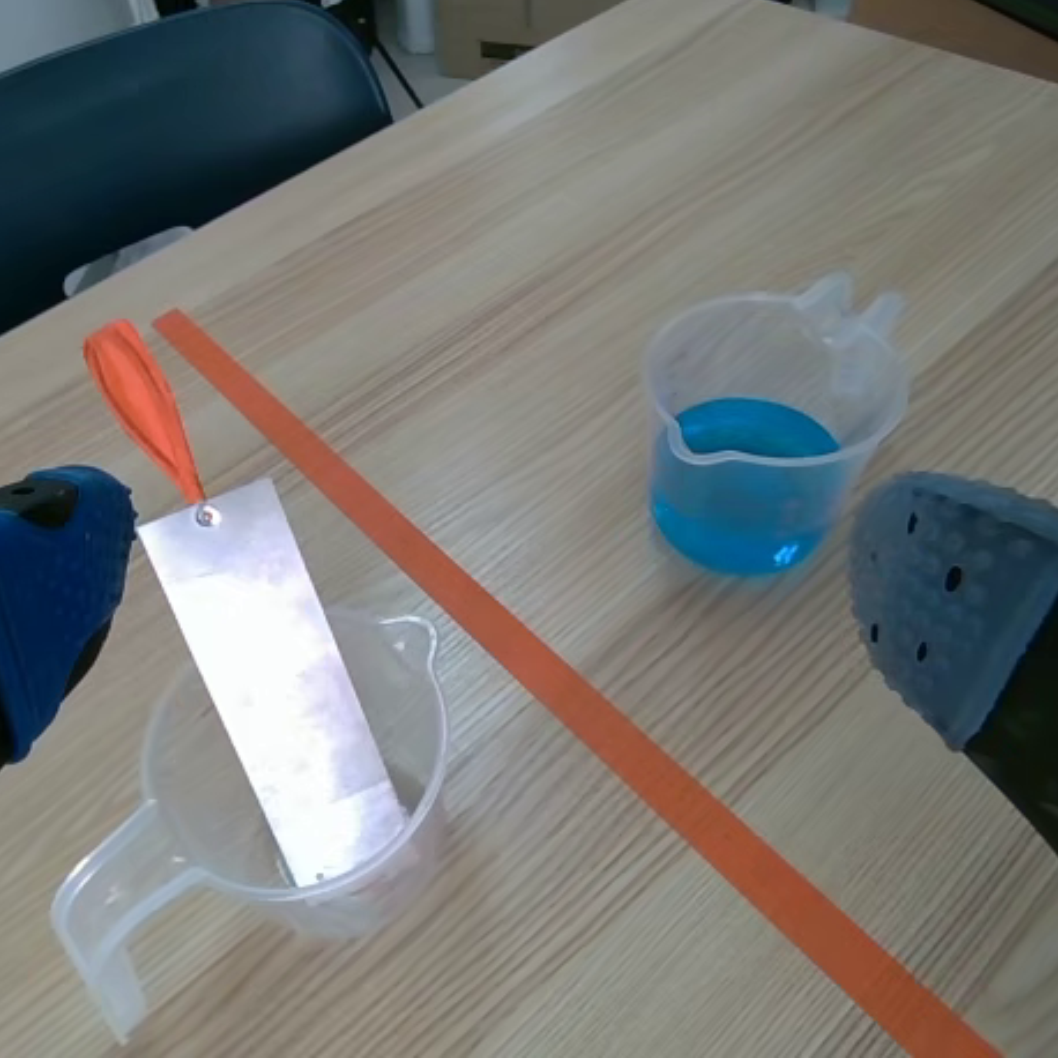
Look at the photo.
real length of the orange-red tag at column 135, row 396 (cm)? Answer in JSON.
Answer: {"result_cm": 5.9}
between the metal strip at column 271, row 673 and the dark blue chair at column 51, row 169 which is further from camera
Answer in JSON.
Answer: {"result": "dark blue chair"}
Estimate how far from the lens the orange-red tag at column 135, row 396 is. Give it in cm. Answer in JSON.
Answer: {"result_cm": 26.3}
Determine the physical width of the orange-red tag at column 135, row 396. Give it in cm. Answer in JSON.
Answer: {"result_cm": 1.6}
